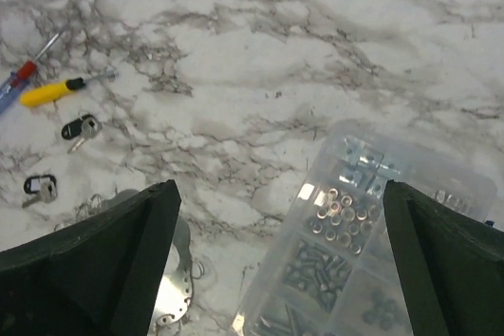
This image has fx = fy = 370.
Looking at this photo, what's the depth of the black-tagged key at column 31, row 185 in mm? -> 453 millimeters
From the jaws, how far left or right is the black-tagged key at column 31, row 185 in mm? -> left: 315 millimeters
